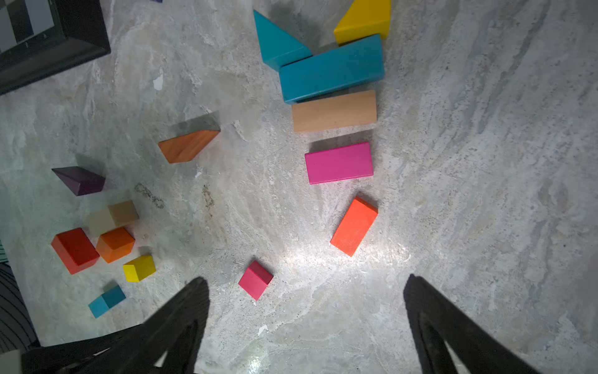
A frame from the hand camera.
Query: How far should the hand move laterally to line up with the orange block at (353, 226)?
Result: Probably 46 mm to the right.
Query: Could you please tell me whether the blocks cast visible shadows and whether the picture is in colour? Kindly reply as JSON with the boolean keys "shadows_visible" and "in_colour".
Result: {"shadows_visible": true, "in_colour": true}
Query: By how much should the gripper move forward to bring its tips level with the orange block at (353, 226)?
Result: Estimated 101 mm.
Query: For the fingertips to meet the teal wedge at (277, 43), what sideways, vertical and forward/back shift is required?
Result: 24 mm to the left, 108 mm up and 147 mm forward from the fingertips.
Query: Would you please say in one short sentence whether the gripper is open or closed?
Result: The gripper is open.
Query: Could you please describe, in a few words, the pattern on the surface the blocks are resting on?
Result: Grey, streaky, marble-like veining
